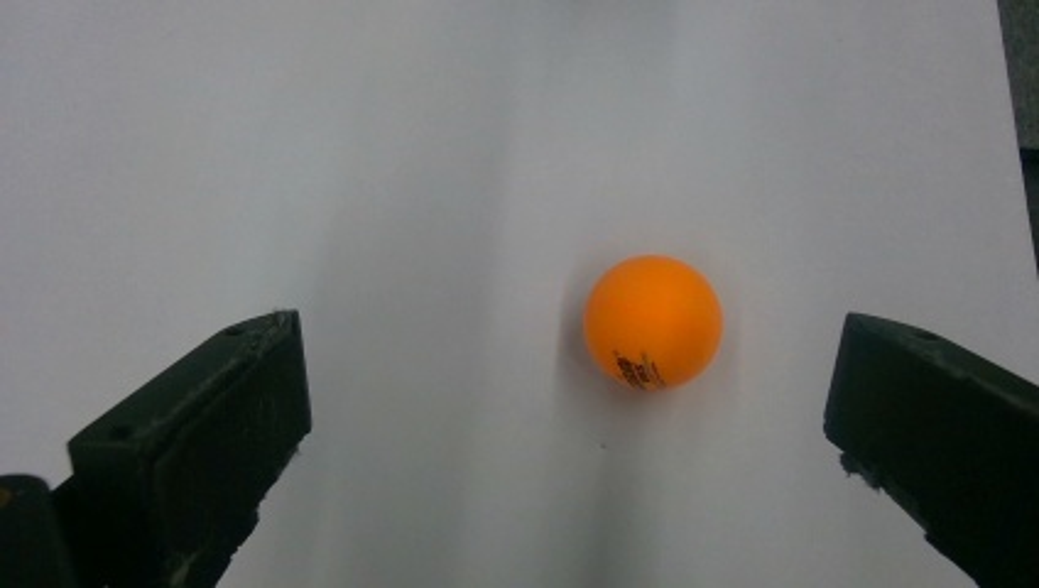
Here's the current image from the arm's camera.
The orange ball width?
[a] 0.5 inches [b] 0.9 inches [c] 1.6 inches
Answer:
c
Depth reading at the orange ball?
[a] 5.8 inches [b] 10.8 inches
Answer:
a
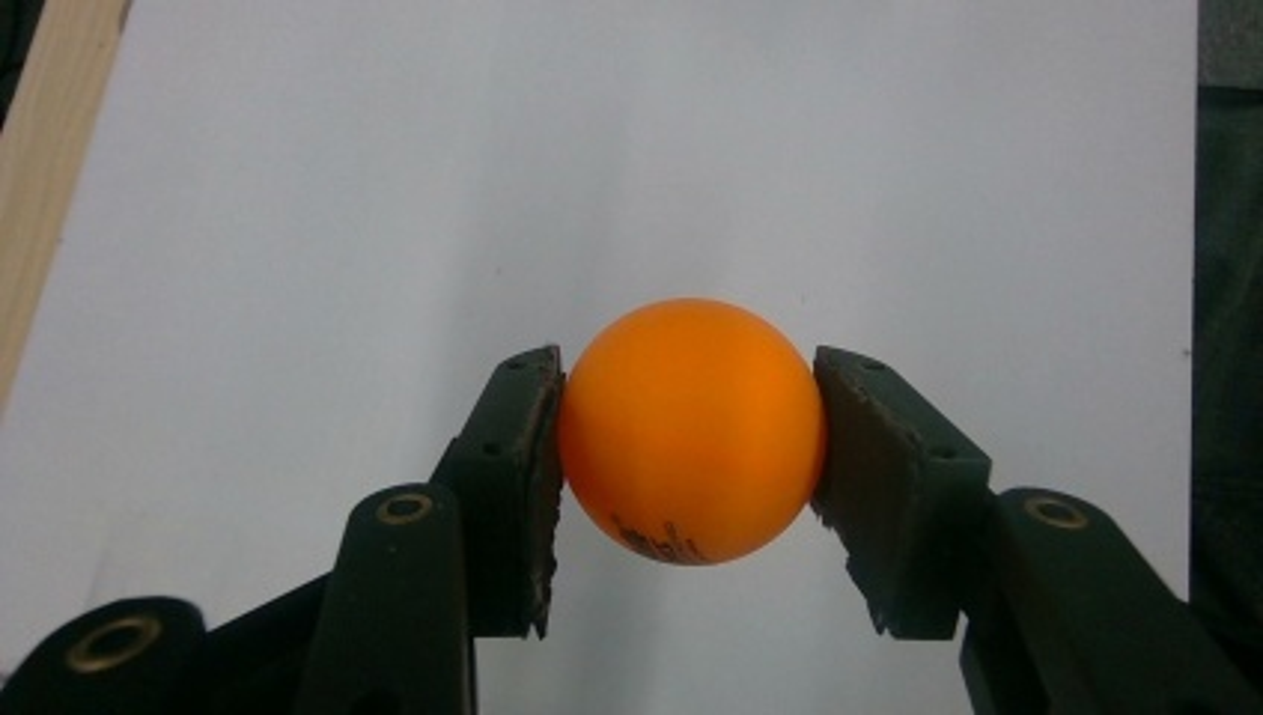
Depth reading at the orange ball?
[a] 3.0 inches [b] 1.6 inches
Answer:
a
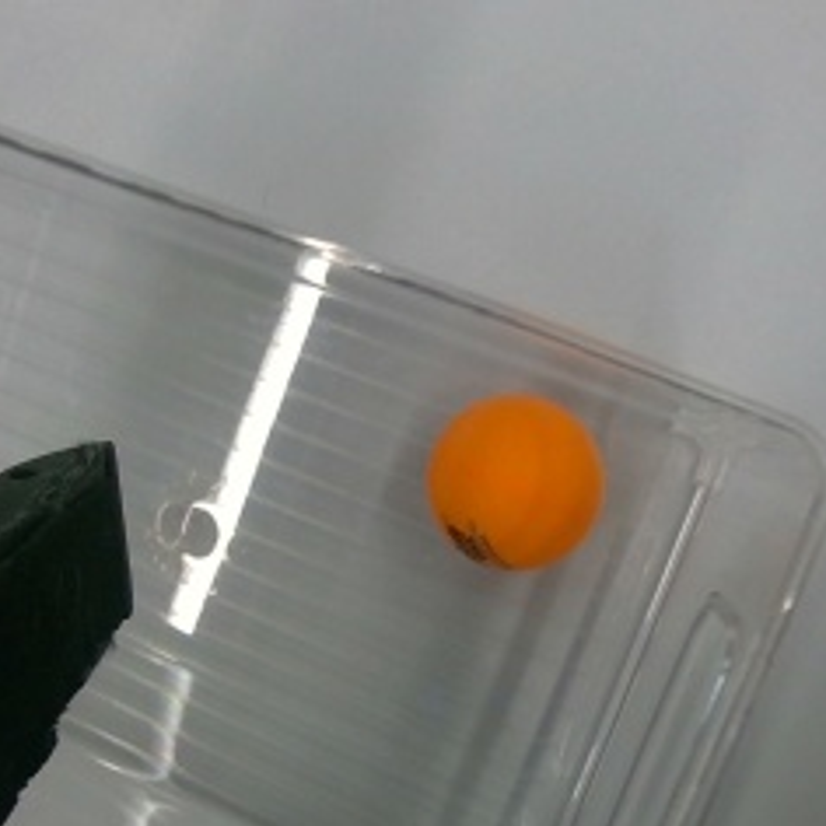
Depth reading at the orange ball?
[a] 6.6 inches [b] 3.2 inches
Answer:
a
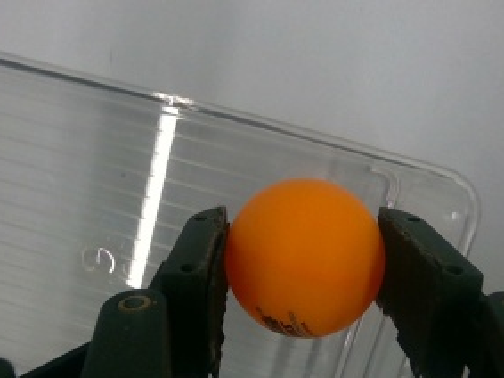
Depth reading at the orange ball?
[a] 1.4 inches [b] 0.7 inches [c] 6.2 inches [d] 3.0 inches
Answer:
d
